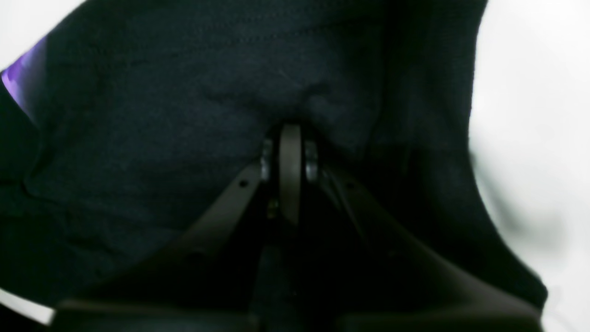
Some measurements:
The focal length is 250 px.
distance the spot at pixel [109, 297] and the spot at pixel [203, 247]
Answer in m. 0.019m
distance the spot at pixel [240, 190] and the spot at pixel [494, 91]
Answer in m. 0.118m
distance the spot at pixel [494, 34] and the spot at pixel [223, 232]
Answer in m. 0.134m
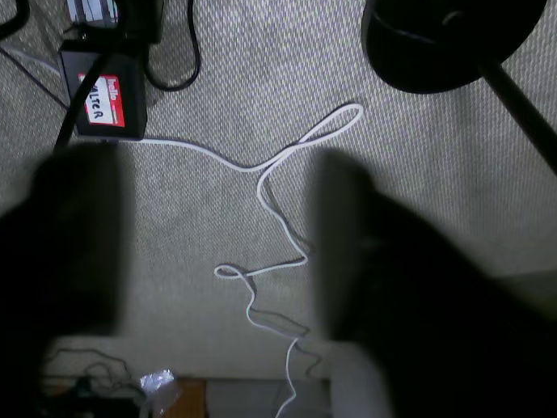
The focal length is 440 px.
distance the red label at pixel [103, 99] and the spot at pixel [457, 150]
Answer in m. 0.577m
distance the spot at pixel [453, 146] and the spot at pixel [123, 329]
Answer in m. 0.907m
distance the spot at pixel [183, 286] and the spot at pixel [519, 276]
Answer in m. 0.776m
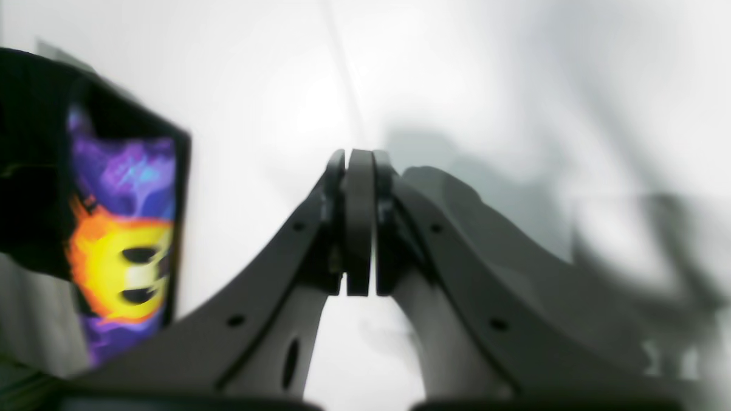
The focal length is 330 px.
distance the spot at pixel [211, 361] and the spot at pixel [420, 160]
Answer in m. 0.140m
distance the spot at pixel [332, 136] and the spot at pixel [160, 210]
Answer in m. 0.157m
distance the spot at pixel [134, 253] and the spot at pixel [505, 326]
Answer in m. 0.283m
